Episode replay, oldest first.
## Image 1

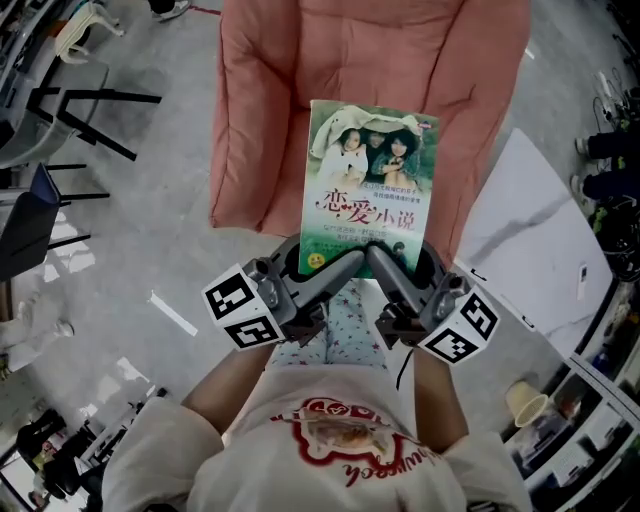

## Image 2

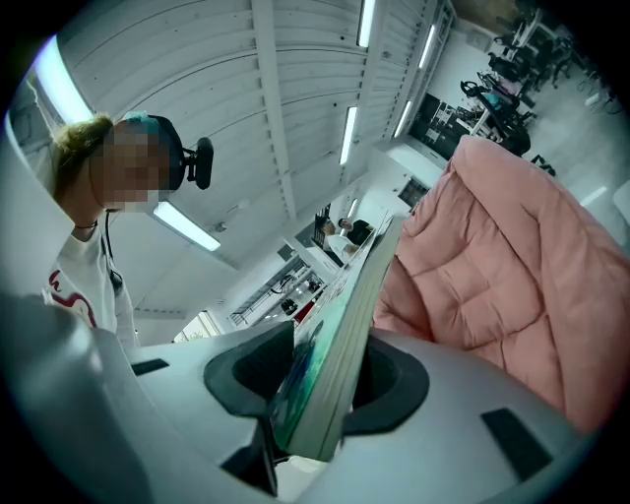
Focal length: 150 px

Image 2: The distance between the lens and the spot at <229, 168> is 2.26 m.
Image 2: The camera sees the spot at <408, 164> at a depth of 3.68 m.
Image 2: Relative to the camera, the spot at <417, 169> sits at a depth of 3.63 m.
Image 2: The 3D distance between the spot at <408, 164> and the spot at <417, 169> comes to 0.33 m.
